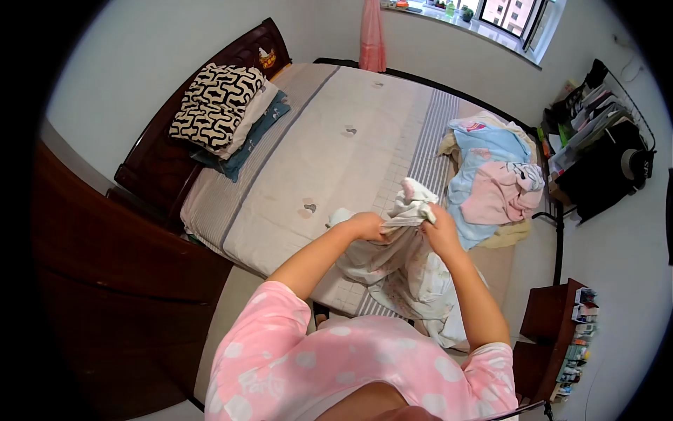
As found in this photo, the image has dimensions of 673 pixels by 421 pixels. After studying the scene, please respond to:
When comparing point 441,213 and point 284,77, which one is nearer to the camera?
point 441,213

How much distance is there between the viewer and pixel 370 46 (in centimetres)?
169.1

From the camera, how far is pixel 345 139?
136.5 cm

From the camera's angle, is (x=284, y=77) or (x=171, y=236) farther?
(x=284, y=77)

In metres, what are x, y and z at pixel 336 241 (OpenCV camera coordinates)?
(-0.042, 0.052, 0.468)

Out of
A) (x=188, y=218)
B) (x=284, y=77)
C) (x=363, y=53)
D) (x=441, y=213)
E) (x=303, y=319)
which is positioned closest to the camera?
(x=303, y=319)

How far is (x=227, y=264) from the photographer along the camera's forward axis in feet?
4.522

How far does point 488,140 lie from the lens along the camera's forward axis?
0.923 meters

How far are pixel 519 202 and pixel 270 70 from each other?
219.7 cm

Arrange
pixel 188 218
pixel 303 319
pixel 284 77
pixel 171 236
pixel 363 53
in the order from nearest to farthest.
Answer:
pixel 303 319
pixel 171 236
pixel 188 218
pixel 284 77
pixel 363 53

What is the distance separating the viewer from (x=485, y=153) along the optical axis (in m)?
0.927

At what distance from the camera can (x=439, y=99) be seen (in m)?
1.495

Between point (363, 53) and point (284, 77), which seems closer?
point (284, 77)

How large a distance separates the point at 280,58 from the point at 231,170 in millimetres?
1223

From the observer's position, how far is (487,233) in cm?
100.2

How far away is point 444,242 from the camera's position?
0.393m

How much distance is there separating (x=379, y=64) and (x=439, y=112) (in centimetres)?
112.9

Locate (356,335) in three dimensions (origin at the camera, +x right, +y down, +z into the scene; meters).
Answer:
(0.001, 0.192, 0.315)

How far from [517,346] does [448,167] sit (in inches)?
59.02

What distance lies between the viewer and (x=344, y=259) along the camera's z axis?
0.847m

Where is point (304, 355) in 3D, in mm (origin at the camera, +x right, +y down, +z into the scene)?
(-68, 183, 238)

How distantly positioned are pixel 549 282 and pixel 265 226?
242.0cm

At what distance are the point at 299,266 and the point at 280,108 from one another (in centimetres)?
142.6
